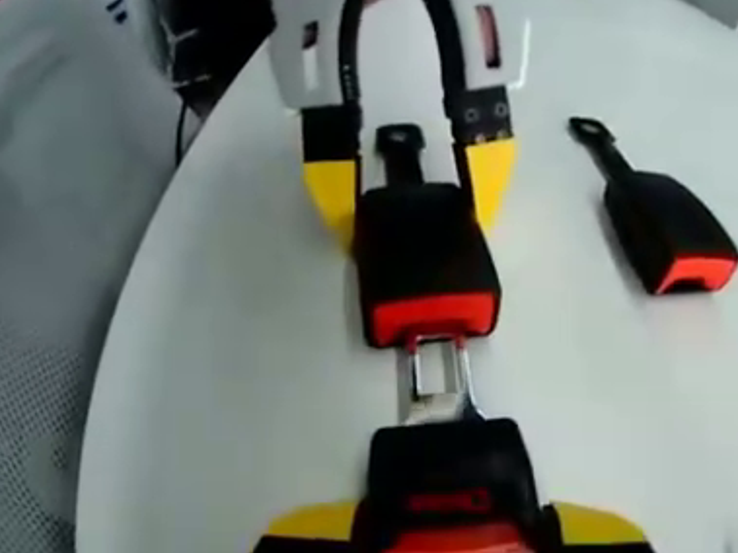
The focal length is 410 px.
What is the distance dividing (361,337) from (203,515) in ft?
0.302

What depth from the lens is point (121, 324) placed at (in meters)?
0.180

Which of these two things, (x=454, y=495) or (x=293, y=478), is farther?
(x=293, y=478)

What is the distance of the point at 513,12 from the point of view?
127mm

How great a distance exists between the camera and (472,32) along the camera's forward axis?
13.2cm

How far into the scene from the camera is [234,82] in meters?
0.342

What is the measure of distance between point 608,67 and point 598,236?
28.0cm

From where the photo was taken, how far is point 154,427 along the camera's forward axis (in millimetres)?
144

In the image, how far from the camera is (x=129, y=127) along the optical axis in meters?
0.238

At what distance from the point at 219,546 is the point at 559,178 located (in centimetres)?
24.3

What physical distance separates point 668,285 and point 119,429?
0.819 feet

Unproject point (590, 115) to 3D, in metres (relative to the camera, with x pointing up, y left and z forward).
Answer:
(0.127, -0.160, 0.262)

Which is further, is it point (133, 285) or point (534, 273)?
point (133, 285)

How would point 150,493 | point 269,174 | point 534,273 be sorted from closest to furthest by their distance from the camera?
point 150,493
point 534,273
point 269,174

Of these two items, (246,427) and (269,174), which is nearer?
(246,427)

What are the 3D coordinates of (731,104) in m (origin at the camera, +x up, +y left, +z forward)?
(0.222, -0.399, 0.306)

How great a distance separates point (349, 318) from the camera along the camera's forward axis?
0.167 metres

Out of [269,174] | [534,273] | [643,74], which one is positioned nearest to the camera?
[534,273]

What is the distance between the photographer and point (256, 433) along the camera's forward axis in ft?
0.459

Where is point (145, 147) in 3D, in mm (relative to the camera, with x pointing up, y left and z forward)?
(95, 162, 253)

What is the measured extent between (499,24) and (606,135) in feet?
0.498

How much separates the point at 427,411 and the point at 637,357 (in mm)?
91

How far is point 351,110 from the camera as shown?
149 millimetres
